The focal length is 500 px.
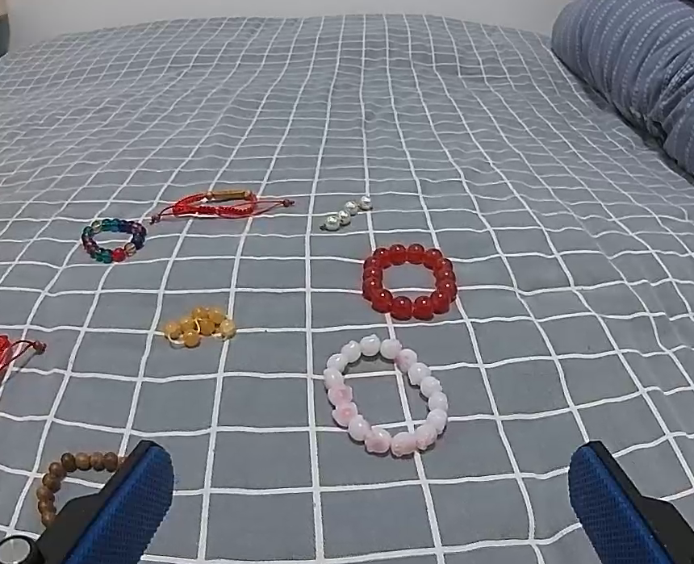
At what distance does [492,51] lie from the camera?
0.964m

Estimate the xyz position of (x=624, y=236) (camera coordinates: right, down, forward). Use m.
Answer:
(0.247, -0.044, 0.396)

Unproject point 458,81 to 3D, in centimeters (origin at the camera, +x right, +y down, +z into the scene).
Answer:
(20.5, -37.8, 86.5)

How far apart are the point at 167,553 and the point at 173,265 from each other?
0.209 m

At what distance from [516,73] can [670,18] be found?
34.9 cm

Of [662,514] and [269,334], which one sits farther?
[269,334]

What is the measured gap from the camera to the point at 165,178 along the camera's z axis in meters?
0.475

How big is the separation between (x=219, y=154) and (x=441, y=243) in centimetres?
29.0

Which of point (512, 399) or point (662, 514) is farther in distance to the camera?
point (512, 399)

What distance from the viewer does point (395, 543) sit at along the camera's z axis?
7.25 inches

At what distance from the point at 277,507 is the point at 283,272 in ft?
0.569

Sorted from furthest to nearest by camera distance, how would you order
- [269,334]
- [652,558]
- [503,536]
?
[269,334] > [503,536] > [652,558]

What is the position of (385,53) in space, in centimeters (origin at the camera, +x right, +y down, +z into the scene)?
(7.2, -46.0, 92.4)

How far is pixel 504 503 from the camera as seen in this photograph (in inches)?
7.94

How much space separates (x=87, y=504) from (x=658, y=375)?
310 millimetres

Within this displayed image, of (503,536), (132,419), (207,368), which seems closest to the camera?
(503,536)

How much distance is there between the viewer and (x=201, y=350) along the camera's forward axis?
27.7 cm

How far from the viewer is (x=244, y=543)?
0.594 feet

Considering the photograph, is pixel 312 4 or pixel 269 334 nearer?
pixel 269 334

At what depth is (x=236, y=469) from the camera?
0.698 feet

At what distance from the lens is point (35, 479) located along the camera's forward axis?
19.7 centimetres

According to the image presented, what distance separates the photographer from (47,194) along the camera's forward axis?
44.9cm

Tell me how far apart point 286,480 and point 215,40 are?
102.6 centimetres
